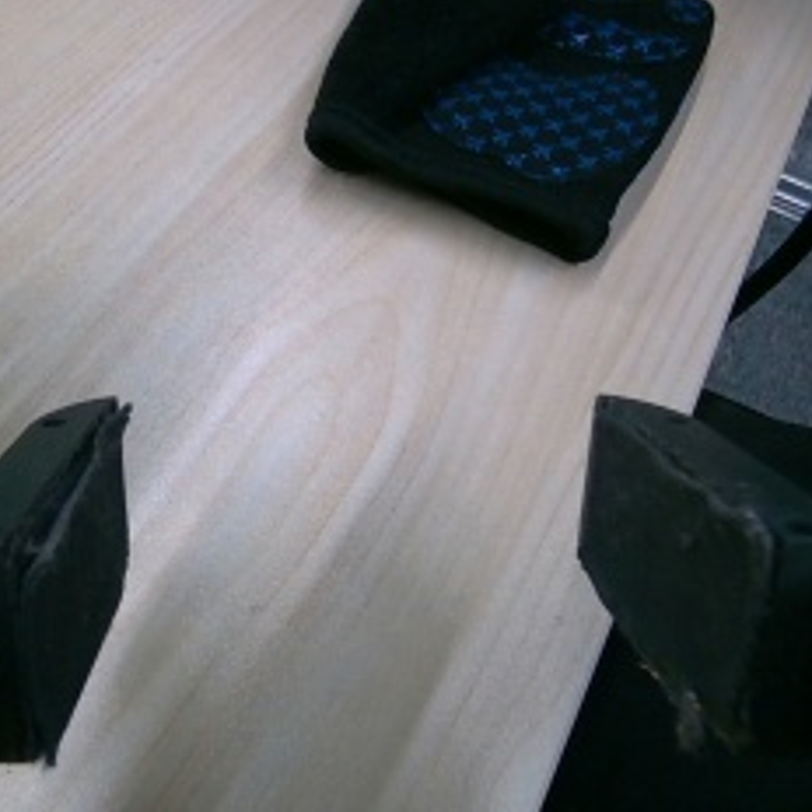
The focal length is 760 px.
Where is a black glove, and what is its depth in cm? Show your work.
Pixel: (512, 75)
Edge pixels: (354, 18), (660, 139)
Size in the image = √((660 − 354)² + (139 − 18)²) = 329 px
Physical size ≈ 7.5 cm
Distance = focal length × physical size / size in the image = 760 × 7.5 / 329 = 17.3 cm
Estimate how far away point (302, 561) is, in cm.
12.8
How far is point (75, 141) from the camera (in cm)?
17.1
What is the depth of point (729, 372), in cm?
99.3
